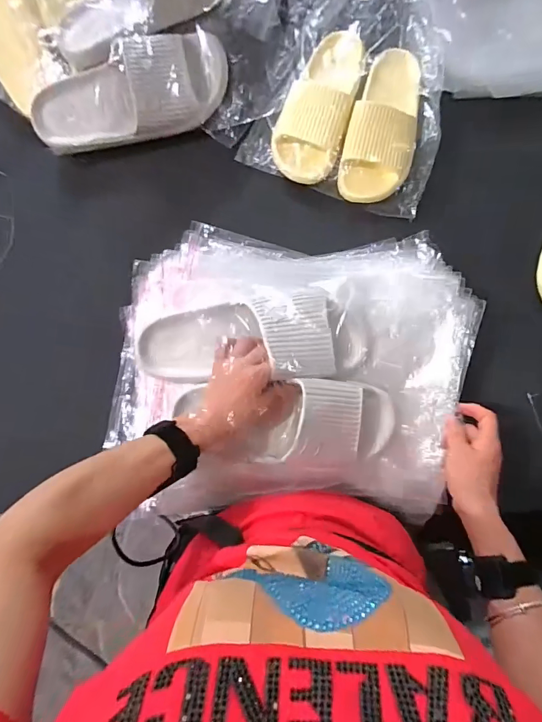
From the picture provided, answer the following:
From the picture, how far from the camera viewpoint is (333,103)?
55.6cm

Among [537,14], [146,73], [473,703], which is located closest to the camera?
[473,703]

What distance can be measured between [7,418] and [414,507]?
2.134 ft

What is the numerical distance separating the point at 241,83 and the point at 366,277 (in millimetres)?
373

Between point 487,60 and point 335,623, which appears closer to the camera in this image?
point 335,623

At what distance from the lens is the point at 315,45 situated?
1.962 ft

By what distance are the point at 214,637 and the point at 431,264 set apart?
1.473 feet

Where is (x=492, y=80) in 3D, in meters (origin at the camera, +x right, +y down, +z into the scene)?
(0.344, -0.434, 0.590)

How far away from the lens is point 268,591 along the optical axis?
210mm

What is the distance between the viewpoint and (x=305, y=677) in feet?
0.57

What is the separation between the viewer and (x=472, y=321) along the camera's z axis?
475 mm

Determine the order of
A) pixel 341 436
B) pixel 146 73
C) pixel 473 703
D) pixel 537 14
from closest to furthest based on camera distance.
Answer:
pixel 473 703
pixel 341 436
pixel 146 73
pixel 537 14

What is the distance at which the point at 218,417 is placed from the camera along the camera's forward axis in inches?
16.35

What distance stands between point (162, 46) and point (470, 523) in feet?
2.31

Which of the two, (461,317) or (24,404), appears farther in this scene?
(24,404)

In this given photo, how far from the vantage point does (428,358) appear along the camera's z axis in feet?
1.61

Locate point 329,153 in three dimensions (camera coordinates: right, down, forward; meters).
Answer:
(0.089, -0.305, 0.578)

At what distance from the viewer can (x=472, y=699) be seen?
0.17m

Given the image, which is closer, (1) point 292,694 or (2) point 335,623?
(1) point 292,694

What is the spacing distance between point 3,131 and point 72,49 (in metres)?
0.17

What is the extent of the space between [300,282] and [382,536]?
30.2cm

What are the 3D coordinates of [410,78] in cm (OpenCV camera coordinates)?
(21.5, -43.1, 59.2)

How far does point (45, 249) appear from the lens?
64.4 centimetres
